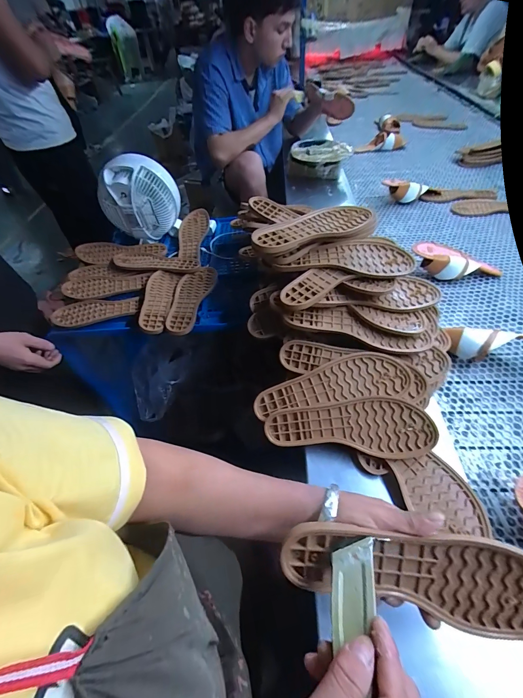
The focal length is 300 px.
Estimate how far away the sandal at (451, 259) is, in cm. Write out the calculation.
Edge pixels: (412, 249), (498, 277)
Actual span ≈ 22.7 cm
Span in pixels = √((498 - 412)² + (277 - 249)²) = 90 px
Distance from the camera = focal length · actual span / span in pixels = 300 · 22.7 / 90 = 75.7 cm
